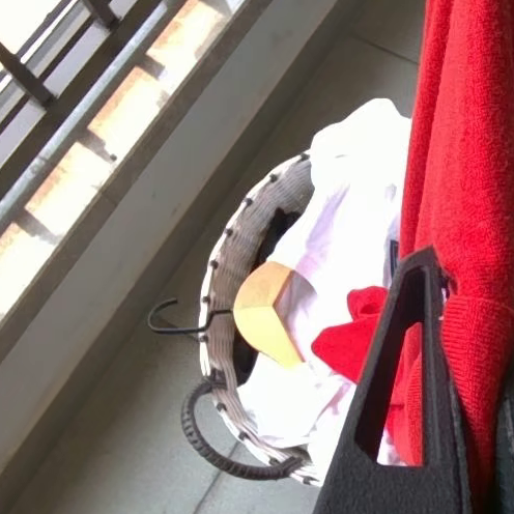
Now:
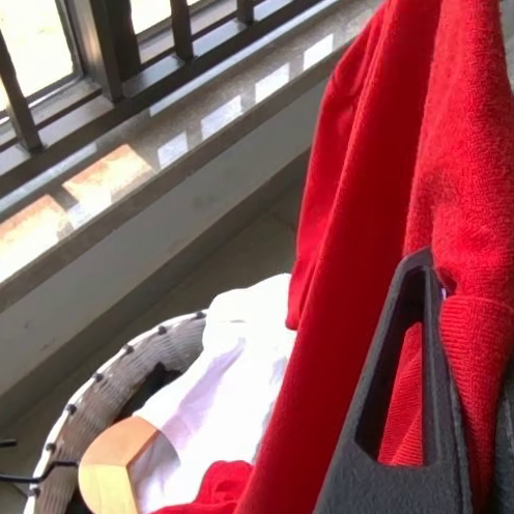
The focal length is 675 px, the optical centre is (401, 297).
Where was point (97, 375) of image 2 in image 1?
[227, 230]
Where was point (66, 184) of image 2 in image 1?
[150, 52]
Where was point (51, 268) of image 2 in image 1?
[160, 138]
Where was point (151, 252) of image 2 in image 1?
[244, 100]
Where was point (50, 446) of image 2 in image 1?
[205, 299]
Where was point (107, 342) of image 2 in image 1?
[225, 196]
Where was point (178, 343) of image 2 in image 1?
[291, 187]
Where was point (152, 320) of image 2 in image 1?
[262, 169]
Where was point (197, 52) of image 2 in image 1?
out of view
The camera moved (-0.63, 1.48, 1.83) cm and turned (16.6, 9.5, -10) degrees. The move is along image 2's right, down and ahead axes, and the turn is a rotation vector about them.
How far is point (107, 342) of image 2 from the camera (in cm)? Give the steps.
In image 1: (225, 196)
Lens distortion: small
Corrected for the turn = (225, 196) rotated by (-16.6, -9.5, 10) degrees = (105, 351)
Disparity in y = 351 - 342 = 9 px, too small to triangulate
Depth by eye ≈ 106.7 cm
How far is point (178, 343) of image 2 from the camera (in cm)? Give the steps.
In image 1: (291, 187)
Lens distortion: small
Corrected for the turn = (291, 187) rotated by (-16.6, -9.5, 10) degrees = (178, 355)
Disparity in y = 355 - 343 = 12 px
Pixels from centre = 355 - 297 = 58 px
Depth = (focal length · move down - pixels from centre · move ahead) / disparity = (675 · 1.48 - 58 · 1.83) / 12 = (999 - 106.14) / 12 = 892.86 / 12 = 74.4 cm
